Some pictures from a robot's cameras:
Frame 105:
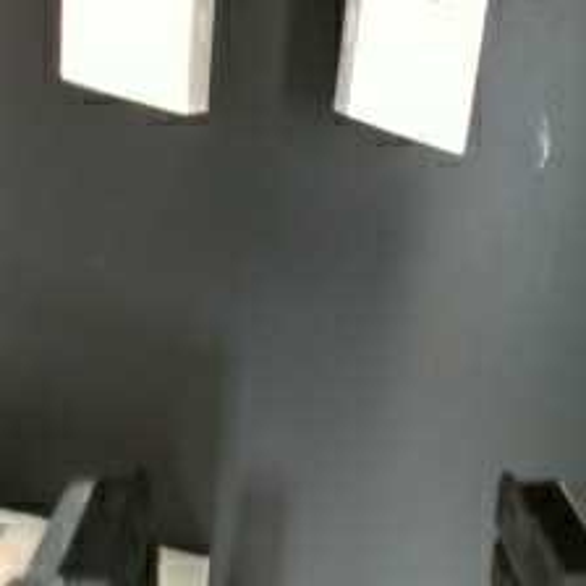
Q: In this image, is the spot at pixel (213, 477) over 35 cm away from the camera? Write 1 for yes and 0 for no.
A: 0
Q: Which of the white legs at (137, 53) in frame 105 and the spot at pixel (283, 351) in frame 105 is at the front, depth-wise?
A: The white legs at (137, 53) in frame 105
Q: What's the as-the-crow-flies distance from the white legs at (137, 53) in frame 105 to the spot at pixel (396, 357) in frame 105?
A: Approximately 9.8 cm
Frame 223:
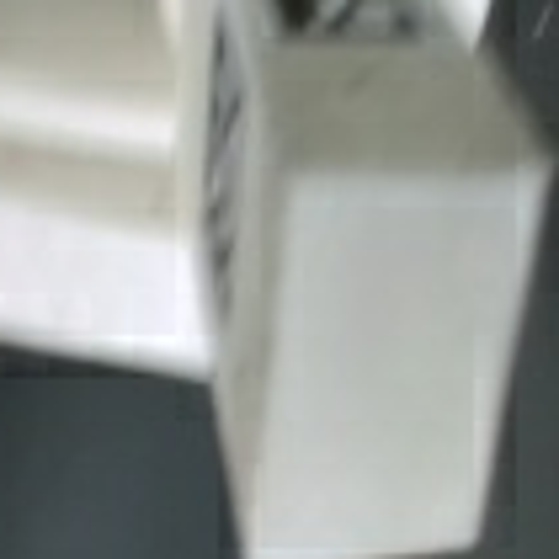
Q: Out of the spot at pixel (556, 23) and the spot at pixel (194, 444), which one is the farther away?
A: The spot at pixel (194, 444)
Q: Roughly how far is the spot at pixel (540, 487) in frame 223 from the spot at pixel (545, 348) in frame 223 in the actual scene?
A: Approximately 3.5 cm
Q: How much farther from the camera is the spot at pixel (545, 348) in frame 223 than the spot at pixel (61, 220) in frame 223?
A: Approximately 6.9 cm
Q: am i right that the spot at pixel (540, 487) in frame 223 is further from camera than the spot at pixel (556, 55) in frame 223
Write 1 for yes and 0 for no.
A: 1
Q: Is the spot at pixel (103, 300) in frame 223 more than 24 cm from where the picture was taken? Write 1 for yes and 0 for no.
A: 0
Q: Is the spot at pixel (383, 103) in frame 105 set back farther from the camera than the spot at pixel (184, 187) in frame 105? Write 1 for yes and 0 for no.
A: 0
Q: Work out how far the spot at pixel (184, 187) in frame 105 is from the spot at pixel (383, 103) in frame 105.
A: Approximately 6.7 cm
